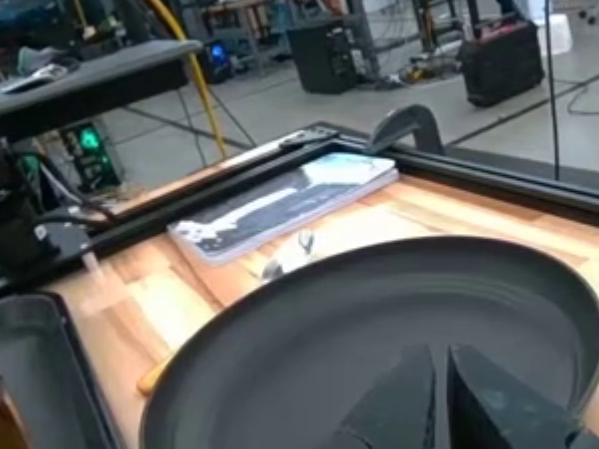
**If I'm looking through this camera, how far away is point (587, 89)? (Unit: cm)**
343.1 centimetres.

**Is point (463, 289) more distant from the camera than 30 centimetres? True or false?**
True.

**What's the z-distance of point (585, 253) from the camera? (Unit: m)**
0.431 metres.

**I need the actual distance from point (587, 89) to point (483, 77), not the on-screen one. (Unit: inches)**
22.9 inches.

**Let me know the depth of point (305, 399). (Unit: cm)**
37.6 centimetres.

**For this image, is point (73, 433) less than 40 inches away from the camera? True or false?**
True.

